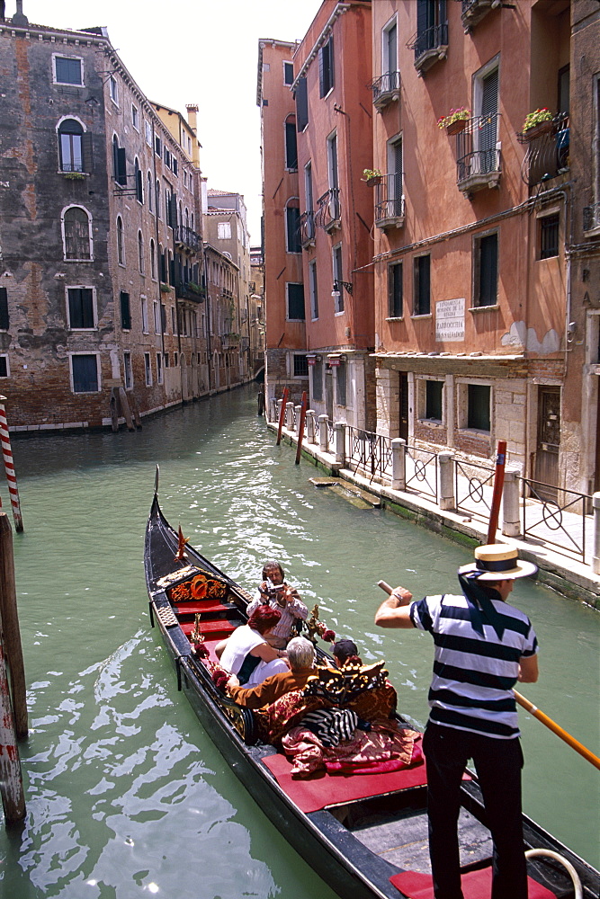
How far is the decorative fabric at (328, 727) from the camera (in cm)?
381.4
